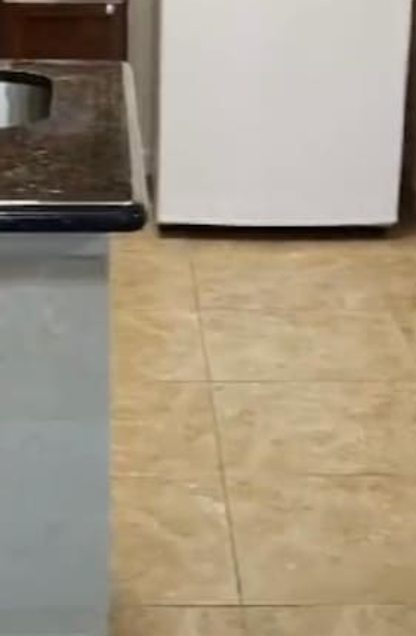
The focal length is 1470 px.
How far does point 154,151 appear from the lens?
14.8 feet

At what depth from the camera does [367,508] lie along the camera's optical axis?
110 inches

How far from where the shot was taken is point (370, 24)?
403 centimetres

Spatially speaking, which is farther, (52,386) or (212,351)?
(212,351)

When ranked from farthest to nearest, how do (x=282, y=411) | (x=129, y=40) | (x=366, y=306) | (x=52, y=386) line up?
1. (x=129, y=40)
2. (x=366, y=306)
3. (x=282, y=411)
4. (x=52, y=386)

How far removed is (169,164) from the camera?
413 cm

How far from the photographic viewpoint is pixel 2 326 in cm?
169

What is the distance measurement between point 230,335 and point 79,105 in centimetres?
163

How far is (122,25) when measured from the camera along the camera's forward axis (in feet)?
13.7

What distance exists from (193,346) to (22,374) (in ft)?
5.85

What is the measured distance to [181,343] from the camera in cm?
351

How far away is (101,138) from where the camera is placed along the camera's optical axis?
6.06 feet

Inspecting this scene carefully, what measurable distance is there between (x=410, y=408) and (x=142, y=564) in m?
0.85

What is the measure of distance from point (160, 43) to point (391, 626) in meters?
2.09

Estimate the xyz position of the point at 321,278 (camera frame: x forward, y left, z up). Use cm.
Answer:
(397, -30, 11)

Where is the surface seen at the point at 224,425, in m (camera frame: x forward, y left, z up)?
(3.11, -0.03, -0.22)

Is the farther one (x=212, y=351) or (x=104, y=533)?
(x=212, y=351)

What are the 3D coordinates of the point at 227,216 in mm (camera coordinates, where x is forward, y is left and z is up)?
(4185, -55, 287)

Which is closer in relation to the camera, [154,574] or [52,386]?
[52,386]

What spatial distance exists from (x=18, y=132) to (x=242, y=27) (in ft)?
7.33

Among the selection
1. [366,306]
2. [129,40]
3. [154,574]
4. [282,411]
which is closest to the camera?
[154,574]

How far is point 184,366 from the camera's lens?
339cm

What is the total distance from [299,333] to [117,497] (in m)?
0.92
